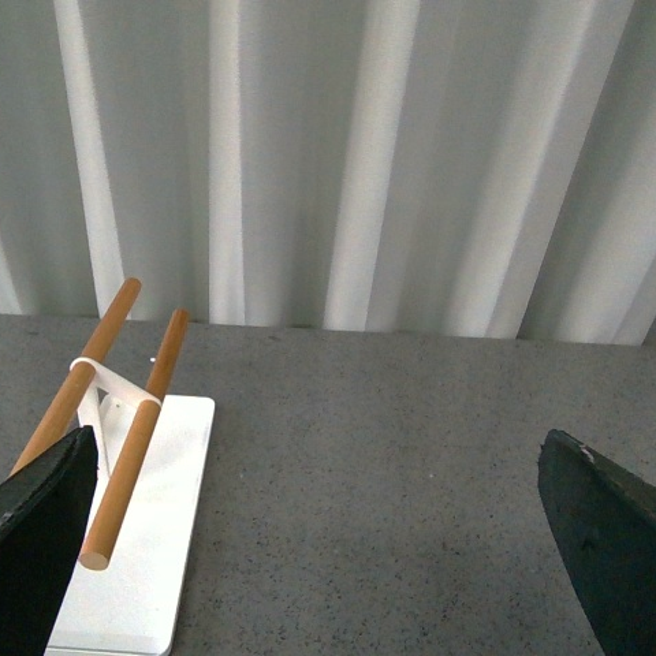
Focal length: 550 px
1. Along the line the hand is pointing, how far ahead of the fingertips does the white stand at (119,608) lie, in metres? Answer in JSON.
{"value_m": 0.145}
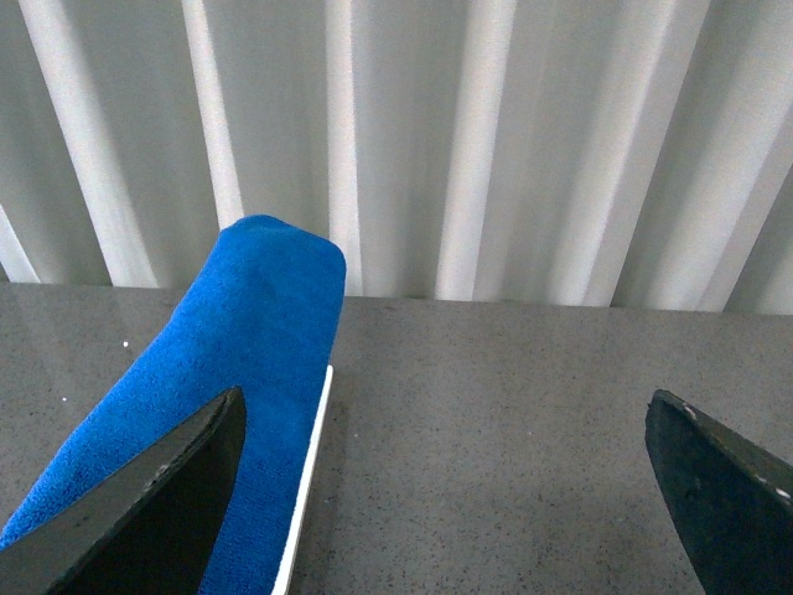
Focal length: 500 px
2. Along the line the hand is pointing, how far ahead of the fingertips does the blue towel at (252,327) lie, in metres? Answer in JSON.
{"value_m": 0.206}
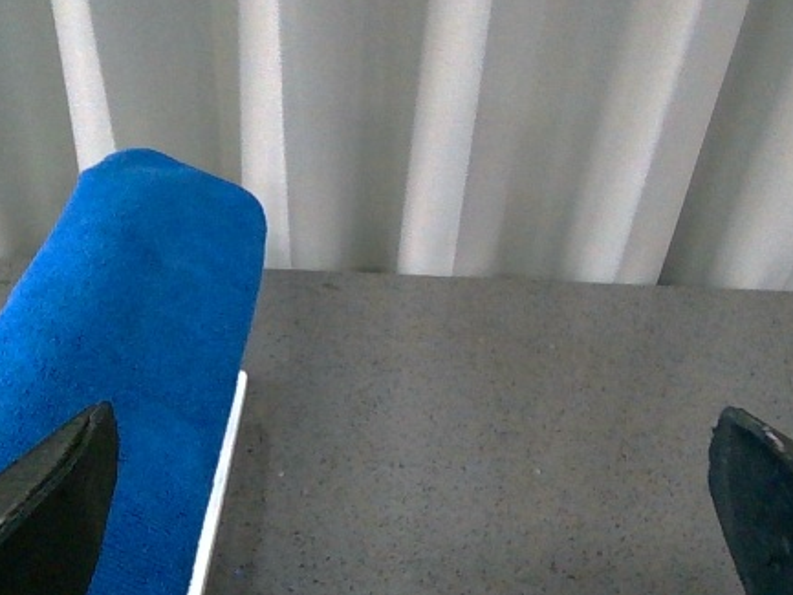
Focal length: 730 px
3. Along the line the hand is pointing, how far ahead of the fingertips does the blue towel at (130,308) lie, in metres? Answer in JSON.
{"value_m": 0.199}
